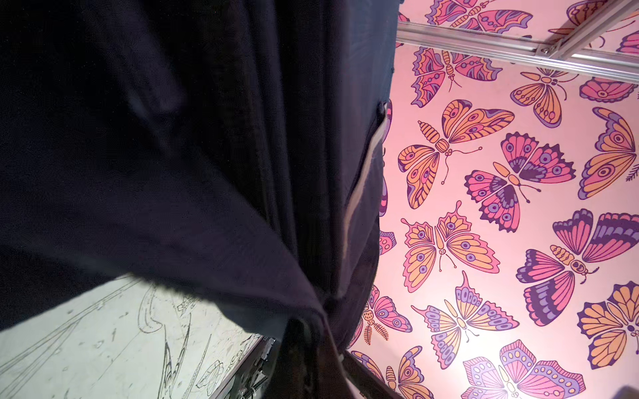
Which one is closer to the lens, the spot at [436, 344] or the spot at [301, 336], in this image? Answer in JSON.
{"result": "spot at [301, 336]"}
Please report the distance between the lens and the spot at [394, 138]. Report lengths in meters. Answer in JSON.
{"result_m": 0.645}
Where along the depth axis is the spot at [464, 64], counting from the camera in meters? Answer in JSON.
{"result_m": 0.590}
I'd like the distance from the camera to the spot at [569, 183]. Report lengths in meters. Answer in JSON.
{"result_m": 0.521}
